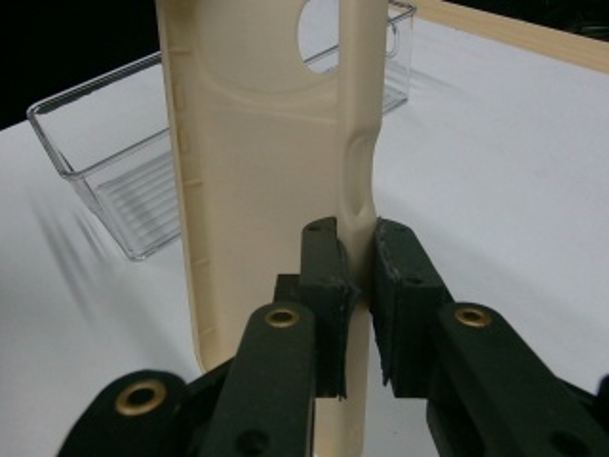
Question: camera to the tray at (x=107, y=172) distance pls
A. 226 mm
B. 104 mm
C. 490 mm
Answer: A

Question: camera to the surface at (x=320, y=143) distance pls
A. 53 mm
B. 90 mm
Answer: B

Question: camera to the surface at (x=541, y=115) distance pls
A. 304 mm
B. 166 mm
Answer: A

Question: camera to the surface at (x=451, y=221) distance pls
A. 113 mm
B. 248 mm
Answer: B

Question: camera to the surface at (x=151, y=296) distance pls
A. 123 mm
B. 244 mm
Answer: B

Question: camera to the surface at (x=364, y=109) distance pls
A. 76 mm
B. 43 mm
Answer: A

